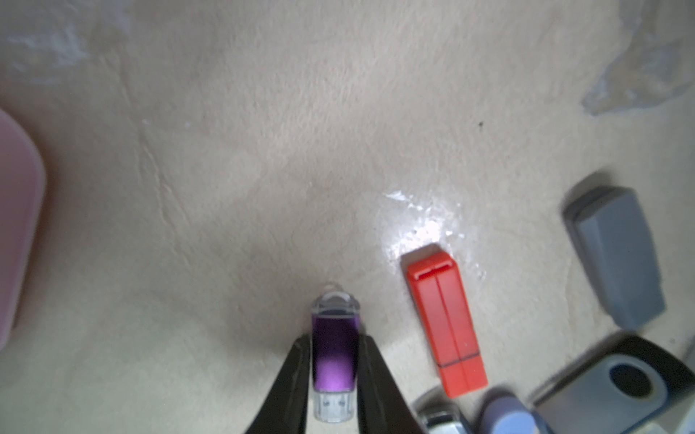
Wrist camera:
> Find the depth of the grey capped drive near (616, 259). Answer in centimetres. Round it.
8 cm
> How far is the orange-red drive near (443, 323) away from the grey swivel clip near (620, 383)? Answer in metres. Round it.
0.08 m
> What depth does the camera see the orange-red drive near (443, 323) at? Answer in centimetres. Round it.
8 cm
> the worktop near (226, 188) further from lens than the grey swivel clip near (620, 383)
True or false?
false
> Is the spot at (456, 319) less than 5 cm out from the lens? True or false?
false
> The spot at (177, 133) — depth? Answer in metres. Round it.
0.07 m
